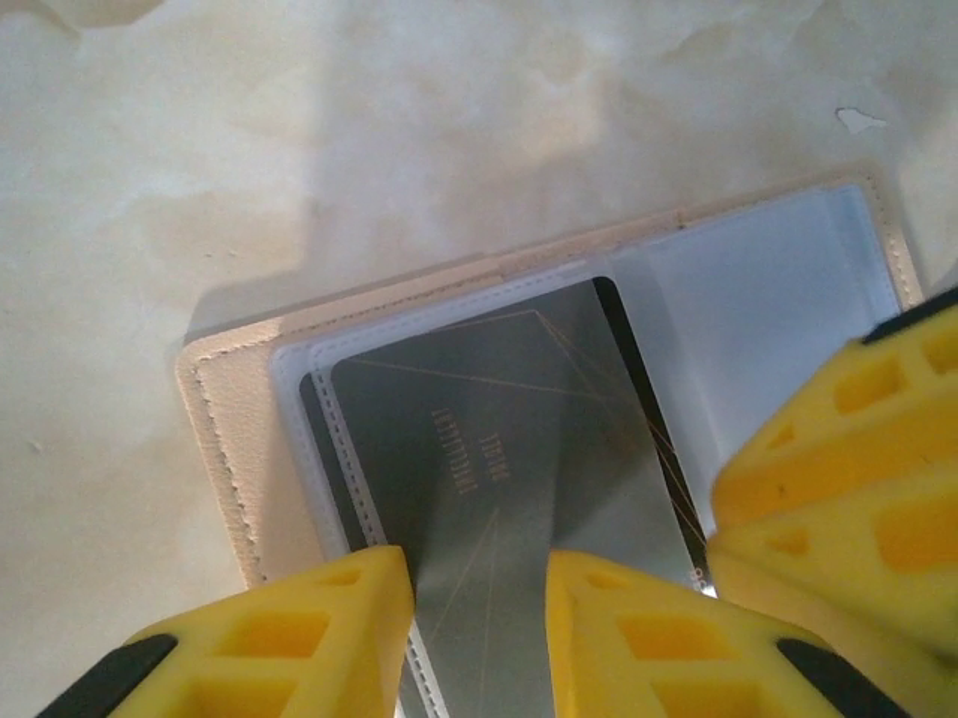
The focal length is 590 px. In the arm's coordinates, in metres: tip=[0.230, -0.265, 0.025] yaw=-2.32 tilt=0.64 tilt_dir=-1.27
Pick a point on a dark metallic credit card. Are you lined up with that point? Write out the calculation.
Dark metallic credit card: at (509, 434)
Where the gripper would land if lowered straight down: (455, 564)
Offset right in the image ≈ 0.011 m
Offset up in the image ≈ 0.022 m
Image right, in the arm's axes = (cos(yaw), sin(yaw)) = (cos(-2.32), sin(-2.32)) = (-0.681, -0.732)
Image up, in the arm's axes = (-sin(yaw), cos(yaw)) = (0.732, -0.681)
Move = offset right × image right + offset up × image up = 0.011 × (-0.681, -0.732) + 0.022 × (0.732, -0.681) = (0.009, -0.023) m
New position = tip + move = (0.230, -0.265) + (0.009, -0.023) = (0.239, -0.288) m
Distance to move = √(0.009² + (-0.023)²) = 0.025 m
Lined up (within 0.02 m)? 0.025 ≥ 0.02, so no
